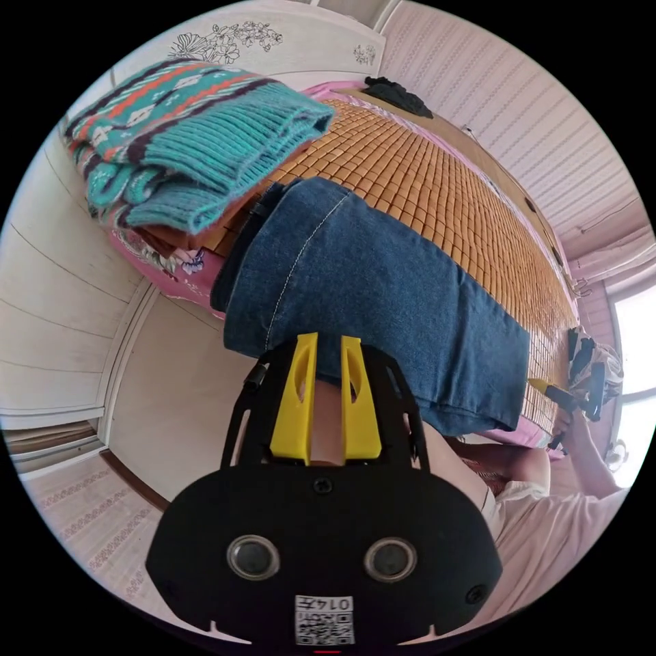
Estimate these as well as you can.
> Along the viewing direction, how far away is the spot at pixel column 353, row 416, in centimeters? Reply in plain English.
From the viewpoint of this photo, the spot at pixel column 353, row 416 is 7.3 cm away.
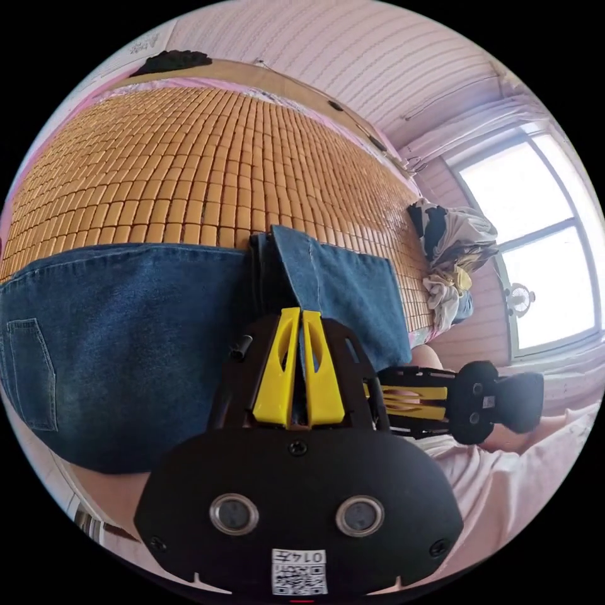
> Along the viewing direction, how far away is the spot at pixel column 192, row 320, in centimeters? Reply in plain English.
From the viewpoint of this photo, the spot at pixel column 192, row 320 is 18.1 cm away.
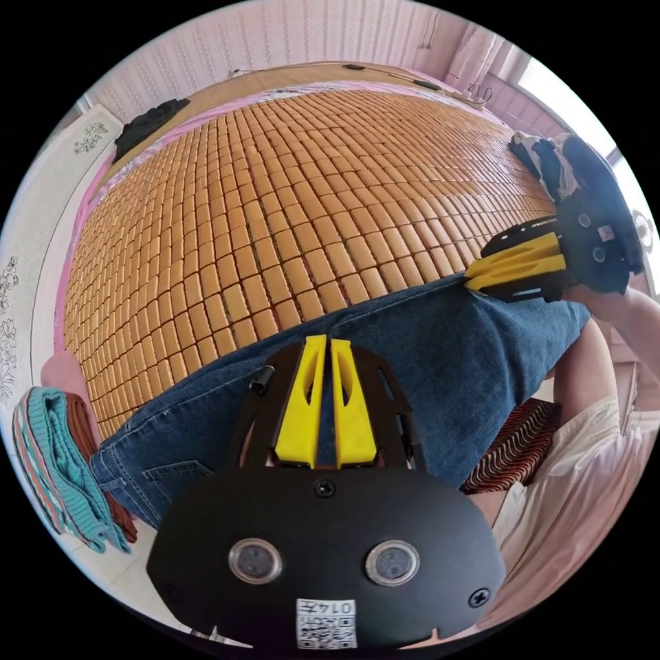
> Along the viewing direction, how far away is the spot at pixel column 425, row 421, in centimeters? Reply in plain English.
From the viewpoint of this photo, the spot at pixel column 425, row 421 is 18.8 cm away.
